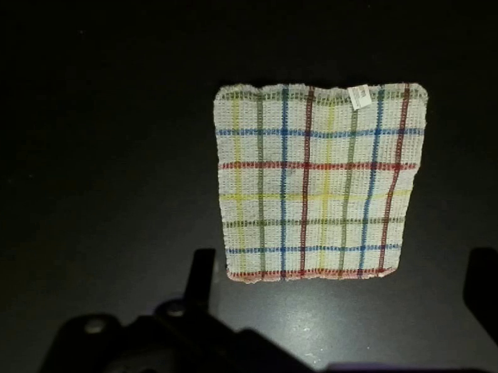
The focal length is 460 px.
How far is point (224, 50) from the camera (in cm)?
50.5
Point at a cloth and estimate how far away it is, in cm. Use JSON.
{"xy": [319, 160], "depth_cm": 57.0}
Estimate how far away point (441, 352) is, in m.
0.742
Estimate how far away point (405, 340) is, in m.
0.726
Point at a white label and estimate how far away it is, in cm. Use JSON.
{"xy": [358, 92], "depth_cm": 52.6}
